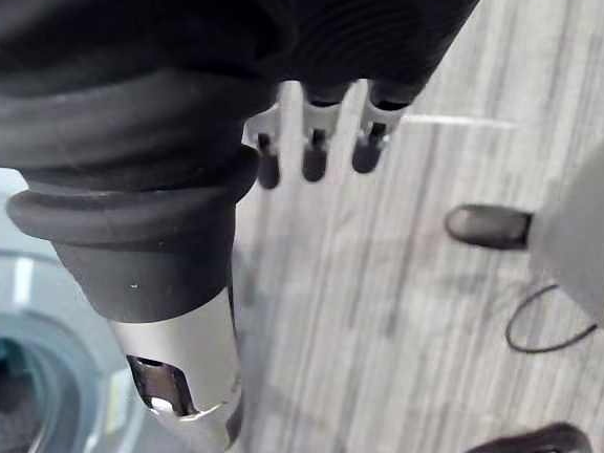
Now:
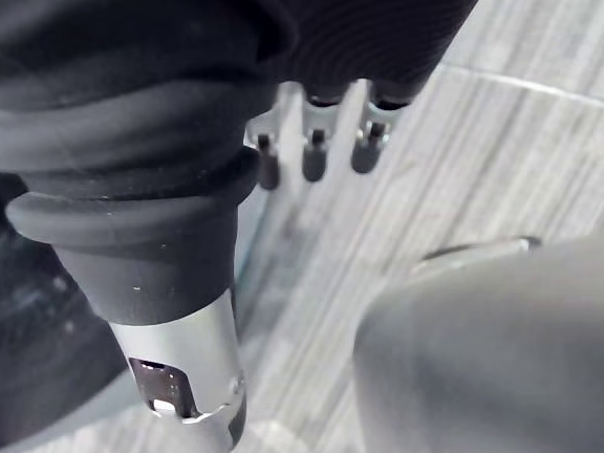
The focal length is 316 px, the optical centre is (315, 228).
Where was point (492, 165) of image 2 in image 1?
[425, 200]
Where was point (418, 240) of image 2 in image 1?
[376, 285]
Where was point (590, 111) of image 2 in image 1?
[502, 133]
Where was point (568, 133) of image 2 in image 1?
[487, 158]
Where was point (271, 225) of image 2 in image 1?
hidden
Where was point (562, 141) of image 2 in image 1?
[483, 166]
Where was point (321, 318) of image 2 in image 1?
[300, 386]
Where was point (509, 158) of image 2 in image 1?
[439, 192]
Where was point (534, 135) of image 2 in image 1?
[456, 166]
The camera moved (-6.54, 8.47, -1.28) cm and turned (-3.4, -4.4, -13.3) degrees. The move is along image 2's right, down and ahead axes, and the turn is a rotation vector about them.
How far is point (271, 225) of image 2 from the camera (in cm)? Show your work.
Match in image 1: hidden, so can't triangulate
Depth by eye ≈ 67.6 cm
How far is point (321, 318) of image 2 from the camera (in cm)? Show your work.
Match in image 1: (300, 386)
Lens distortion: small
With the camera's turn undone = (300, 386) rotated by (3.4, 4.4, 13.3) degrees = (291, 358)
Parallax in y = 358 − 318 = 40 px
Pixels from centre = 358 − 228 = 130 px
Depth = (focal length × move down − pixels from centre × move ahead) / parallax = (316 × 8.47 − 130 × (-1.28)) / 40 = (2676.52 − (-166.4)) / 40 = 2842.92 / 40 = 71.1 cm
